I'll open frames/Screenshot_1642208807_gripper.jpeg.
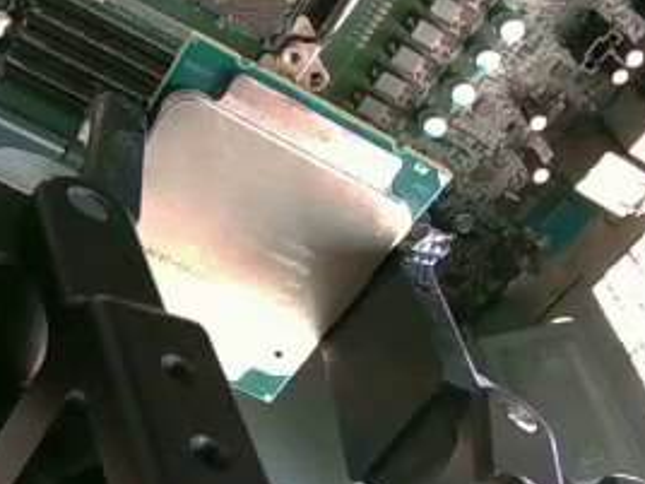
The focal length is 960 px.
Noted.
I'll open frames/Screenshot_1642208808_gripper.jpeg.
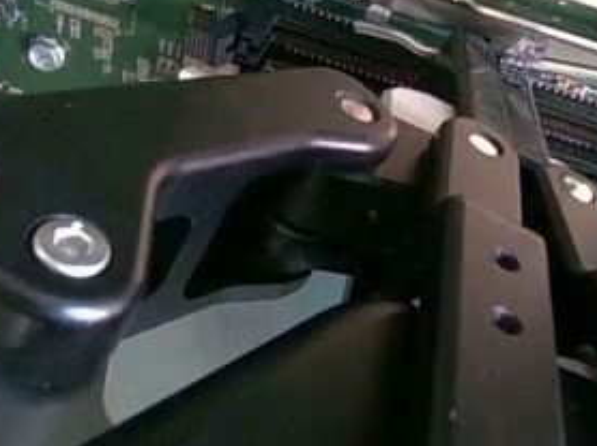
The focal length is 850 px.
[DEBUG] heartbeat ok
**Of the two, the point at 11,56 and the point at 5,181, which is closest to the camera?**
The point at 5,181

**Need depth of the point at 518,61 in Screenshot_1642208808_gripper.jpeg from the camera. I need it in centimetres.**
15.3 cm

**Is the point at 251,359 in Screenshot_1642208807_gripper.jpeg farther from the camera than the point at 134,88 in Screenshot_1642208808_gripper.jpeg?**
Yes

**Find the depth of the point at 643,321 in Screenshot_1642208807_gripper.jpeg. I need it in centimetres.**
32.7 cm

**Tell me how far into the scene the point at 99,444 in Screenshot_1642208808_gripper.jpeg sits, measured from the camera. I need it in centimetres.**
6.7 cm

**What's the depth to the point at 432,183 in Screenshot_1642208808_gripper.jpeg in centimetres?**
10.6 cm

